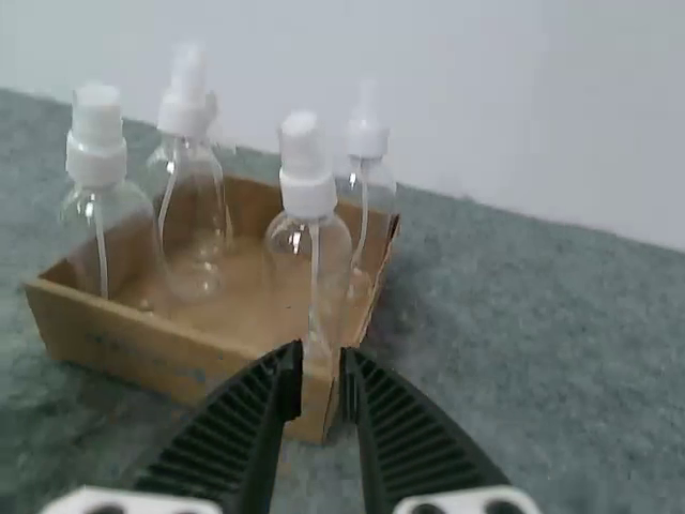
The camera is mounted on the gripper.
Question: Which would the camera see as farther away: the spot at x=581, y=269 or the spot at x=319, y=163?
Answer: The spot at x=581, y=269 is the more distant one.

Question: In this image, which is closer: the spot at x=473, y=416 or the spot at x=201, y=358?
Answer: The spot at x=201, y=358 is closer.

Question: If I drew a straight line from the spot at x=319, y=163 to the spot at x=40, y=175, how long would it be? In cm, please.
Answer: The distance is about 33.5 centimetres.

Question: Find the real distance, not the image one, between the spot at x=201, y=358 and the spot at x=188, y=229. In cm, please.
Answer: Best guess: 11.6 centimetres.

